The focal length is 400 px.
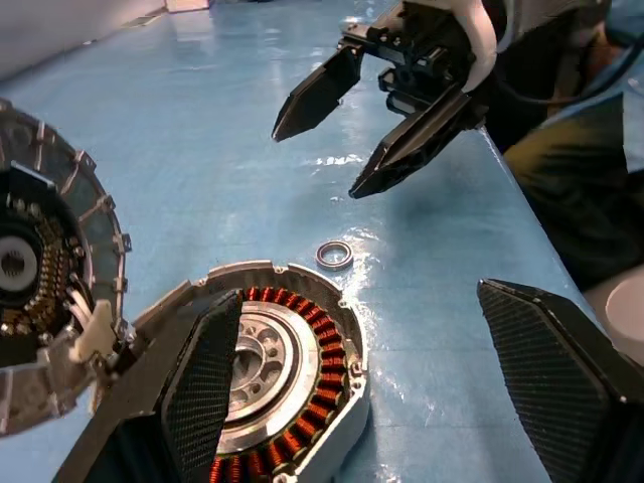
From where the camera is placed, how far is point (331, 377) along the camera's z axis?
0.414 feet

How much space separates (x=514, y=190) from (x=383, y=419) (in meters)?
0.170

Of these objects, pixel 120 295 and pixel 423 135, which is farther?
pixel 423 135

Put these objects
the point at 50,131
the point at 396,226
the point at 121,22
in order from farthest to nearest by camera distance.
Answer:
the point at 121,22
the point at 396,226
the point at 50,131

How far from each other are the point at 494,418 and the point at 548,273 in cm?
8.6

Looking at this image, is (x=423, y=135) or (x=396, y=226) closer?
(x=423, y=135)

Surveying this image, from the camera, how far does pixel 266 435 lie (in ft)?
0.371

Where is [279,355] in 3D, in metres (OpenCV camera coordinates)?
(-0.014, 0.036, 0.130)

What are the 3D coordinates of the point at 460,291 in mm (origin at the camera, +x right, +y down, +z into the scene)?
(64, 21, 186)

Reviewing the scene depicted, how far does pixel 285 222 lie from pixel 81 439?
0.176m

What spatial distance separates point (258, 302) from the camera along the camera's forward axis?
0.149m

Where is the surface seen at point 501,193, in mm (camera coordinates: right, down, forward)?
(109, -32, 241)

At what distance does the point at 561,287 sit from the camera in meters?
0.185

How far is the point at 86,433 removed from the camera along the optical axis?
0.057 metres

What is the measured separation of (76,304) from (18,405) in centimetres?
3.3

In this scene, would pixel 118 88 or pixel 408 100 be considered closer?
pixel 408 100

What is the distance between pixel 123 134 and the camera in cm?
33.0

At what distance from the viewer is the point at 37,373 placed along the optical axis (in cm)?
10.4

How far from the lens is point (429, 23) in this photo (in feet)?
0.643

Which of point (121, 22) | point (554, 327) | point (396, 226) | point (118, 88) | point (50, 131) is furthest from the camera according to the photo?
point (121, 22)

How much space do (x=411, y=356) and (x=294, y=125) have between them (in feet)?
0.515

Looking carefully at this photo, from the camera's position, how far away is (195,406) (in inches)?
2.85

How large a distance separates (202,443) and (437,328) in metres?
0.120
